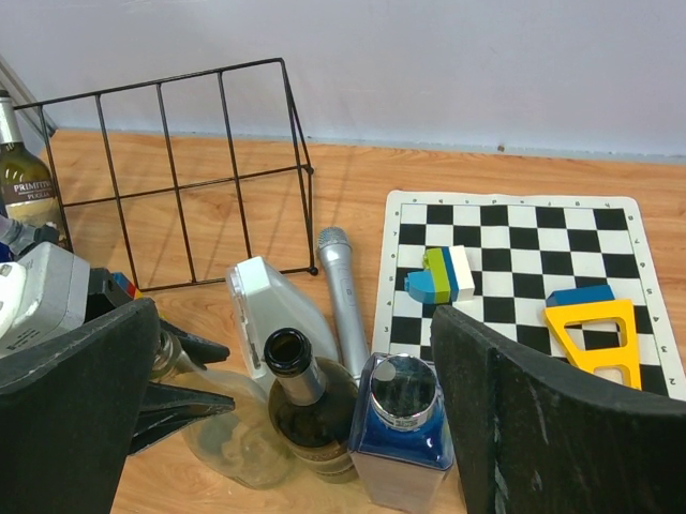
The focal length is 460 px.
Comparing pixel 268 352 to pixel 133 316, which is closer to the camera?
pixel 133 316

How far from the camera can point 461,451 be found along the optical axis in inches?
4.70

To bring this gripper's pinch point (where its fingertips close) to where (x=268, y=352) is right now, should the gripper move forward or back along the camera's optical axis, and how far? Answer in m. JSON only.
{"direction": "forward", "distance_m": 0.120}

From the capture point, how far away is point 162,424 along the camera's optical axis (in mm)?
291

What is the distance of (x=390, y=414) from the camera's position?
0.23 m

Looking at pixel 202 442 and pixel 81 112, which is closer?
pixel 202 442

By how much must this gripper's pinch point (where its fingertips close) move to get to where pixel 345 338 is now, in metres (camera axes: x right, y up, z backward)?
(0.019, -0.081, -0.404)

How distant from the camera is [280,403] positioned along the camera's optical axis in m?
0.34

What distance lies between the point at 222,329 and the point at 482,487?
0.54 metres

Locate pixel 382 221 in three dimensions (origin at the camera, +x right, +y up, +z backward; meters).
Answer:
(0.056, 0.053, -0.680)

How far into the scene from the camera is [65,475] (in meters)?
0.09

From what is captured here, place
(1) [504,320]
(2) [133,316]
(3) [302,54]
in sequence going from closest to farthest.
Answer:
(2) [133,316], (1) [504,320], (3) [302,54]

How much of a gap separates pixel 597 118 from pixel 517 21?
198mm

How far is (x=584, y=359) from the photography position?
518mm

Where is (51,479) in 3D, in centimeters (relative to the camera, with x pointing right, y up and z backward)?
(-5.7, -4.4, -8.6)

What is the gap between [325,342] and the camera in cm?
49.0

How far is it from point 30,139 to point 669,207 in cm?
110.4

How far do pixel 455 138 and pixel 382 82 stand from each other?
15.4cm

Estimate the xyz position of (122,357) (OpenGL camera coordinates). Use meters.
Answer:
(-0.058, -0.026, -0.117)

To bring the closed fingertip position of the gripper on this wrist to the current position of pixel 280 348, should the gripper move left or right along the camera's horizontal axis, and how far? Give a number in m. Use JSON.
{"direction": "left", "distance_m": 0.021}

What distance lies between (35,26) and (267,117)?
1.338ft

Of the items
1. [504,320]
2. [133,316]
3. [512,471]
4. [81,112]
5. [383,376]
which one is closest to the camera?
[512,471]

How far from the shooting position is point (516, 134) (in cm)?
73.5

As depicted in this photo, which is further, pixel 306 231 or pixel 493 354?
pixel 306 231

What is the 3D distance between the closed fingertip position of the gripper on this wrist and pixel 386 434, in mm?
136

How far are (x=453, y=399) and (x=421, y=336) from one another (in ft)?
1.51

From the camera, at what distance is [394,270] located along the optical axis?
0.63 metres
